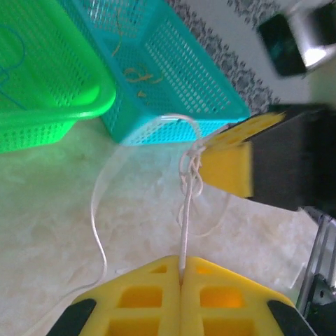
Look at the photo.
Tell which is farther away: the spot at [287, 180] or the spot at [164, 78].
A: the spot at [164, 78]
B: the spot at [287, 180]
A
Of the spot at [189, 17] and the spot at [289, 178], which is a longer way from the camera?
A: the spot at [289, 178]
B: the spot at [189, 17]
B
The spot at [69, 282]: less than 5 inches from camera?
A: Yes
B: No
B
